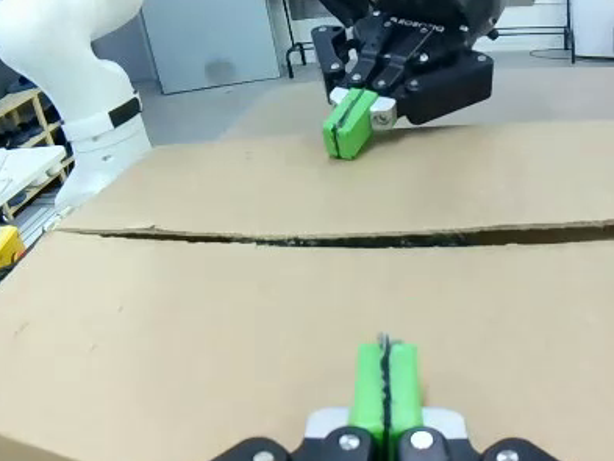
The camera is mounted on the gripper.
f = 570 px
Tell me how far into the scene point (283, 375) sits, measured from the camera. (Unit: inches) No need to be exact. 7in
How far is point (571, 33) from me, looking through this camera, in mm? 3325mm
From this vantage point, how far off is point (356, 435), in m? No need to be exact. 0.11m
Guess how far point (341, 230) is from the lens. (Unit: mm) 244mm
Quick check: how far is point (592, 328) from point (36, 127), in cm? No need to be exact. 328cm
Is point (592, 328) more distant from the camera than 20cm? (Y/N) N
